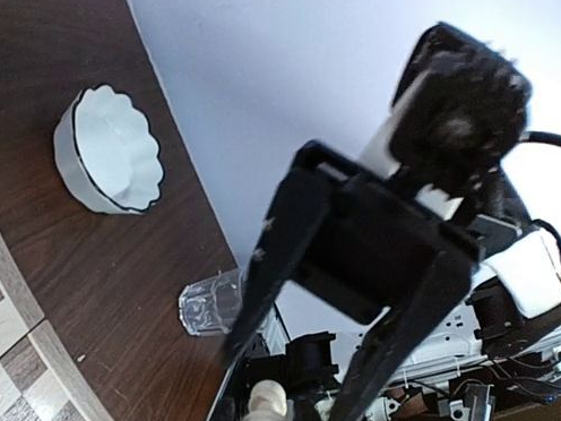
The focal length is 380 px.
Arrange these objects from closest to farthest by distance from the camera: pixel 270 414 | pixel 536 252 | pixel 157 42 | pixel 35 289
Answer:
pixel 270 414, pixel 35 289, pixel 536 252, pixel 157 42

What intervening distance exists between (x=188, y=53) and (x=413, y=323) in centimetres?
58.9

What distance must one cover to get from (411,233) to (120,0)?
0.573 metres

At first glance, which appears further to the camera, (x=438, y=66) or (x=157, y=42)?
(x=157, y=42)

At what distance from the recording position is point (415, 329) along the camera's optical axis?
0.131 m

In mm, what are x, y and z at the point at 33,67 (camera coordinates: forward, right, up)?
(305, -243, 144)

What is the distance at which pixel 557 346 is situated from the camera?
0.600 meters

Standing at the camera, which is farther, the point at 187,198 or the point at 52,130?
the point at 187,198

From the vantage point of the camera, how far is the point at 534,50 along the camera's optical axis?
50.3 centimetres

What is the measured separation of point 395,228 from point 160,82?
56.9 cm

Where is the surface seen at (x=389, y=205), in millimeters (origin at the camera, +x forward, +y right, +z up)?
(155, 46, 2)

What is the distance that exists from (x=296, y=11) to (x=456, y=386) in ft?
2.679

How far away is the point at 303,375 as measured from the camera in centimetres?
46.4

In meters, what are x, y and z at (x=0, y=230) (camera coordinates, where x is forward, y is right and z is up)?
(0.237, -0.214, -0.014)

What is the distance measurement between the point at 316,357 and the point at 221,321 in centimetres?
14.1

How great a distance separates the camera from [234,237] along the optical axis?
686 mm

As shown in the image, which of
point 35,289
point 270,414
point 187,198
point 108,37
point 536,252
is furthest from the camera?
point 187,198

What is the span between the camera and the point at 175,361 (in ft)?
1.314

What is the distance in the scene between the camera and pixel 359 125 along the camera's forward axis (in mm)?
593

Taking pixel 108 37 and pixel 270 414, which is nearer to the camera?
pixel 270 414

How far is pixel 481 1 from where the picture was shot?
0.495m

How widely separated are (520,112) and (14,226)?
0.324 metres

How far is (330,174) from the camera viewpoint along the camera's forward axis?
0.167 metres
